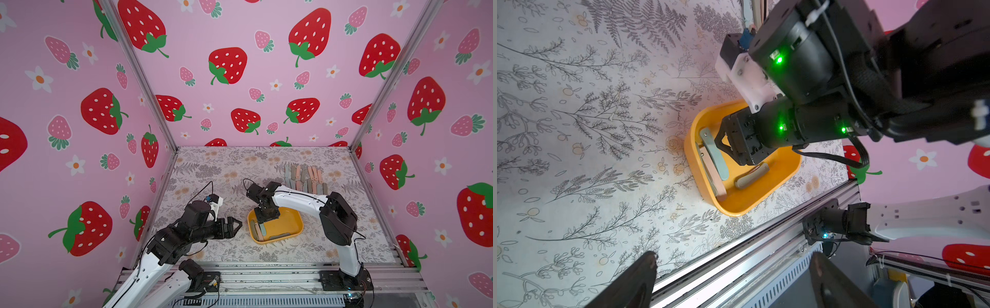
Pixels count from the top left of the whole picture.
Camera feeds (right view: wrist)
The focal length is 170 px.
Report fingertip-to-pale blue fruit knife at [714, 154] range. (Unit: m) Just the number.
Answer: 0.231
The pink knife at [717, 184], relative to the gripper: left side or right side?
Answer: left
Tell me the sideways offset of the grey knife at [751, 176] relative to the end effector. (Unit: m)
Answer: right by 0.031
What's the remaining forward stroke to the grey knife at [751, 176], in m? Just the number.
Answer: 0.247
